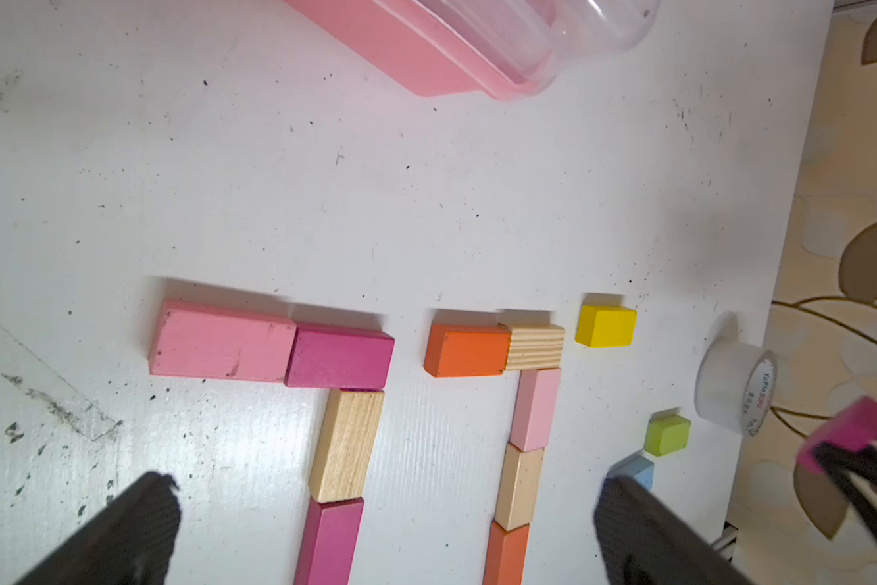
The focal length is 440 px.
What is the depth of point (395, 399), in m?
0.277
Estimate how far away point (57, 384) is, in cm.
18.2
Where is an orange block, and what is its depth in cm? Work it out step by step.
Pixel: (468, 351)
Endpoints: (466, 376), (468, 325)
Size in pixels = √((468 − 466)² + (376 − 325)²) = 51 px
Actual size ≈ 3.2 cm
Depth = focal length × actual size ÷ size in pixels = 440 × 3.2 ÷ 51 = 27.6 cm
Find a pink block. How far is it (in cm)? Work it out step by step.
Pixel: (214, 342)
Endpoints: (156, 336), (288, 356)
Size in pixels = √((288 − 156)² + (356 − 336)²) = 134 px
Actual size ≈ 5.9 cm
Depth = focal length × actual size ÷ size in pixels = 440 × 5.9 ÷ 134 = 19.4 cm
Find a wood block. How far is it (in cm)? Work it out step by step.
Pixel: (350, 422)
Endpoints: (332, 502), (357, 392)
Size in pixels = √((357 − 332)² + (502 − 392)²) = 113 px
Actual size ≈ 6.0 cm
Depth = focal length × actual size ÷ size in pixels = 440 × 6.0 ÷ 113 = 23.4 cm
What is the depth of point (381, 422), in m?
0.274
